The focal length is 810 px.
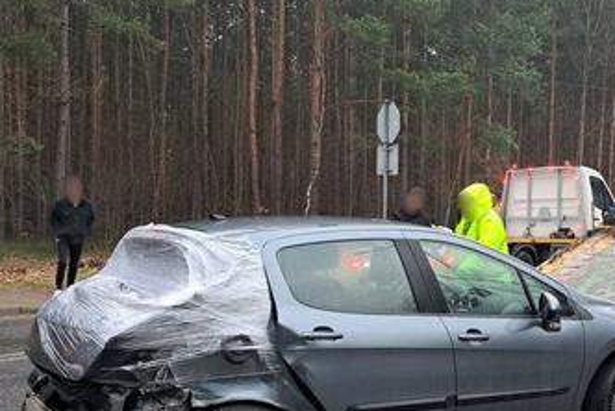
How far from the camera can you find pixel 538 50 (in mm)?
32853

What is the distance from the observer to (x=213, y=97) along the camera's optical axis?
117 ft

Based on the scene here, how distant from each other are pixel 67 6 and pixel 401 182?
18993mm

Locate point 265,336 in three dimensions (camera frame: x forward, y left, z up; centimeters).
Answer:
(409, 21, -66)

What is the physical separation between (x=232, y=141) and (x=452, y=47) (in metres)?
10.1

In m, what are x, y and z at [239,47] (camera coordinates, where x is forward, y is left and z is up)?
(34.41, 2.65, 6.42)

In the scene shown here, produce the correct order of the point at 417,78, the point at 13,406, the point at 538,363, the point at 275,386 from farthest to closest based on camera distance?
the point at 417,78 → the point at 13,406 → the point at 538,363 → the point at 275,386

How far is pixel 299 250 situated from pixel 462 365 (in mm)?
1163

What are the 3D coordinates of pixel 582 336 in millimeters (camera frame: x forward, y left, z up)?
(5090, -1811, -856)

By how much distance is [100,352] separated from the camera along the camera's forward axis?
400 cm

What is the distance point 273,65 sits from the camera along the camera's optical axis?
99.1 ft

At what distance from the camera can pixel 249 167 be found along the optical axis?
33369 mm

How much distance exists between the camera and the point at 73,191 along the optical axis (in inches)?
514

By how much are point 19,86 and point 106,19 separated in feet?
24.2

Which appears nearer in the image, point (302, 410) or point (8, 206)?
point (302, 410)

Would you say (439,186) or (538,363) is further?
(439,186)

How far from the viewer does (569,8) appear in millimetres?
40346

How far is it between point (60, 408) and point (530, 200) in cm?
1306

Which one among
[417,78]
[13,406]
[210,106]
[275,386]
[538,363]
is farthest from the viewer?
[210,106]

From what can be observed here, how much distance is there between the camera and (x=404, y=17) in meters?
28.9

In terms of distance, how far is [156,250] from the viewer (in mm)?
4746

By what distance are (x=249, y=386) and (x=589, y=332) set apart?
8.00 ft

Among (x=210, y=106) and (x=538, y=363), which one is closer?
(x=538, y=363)
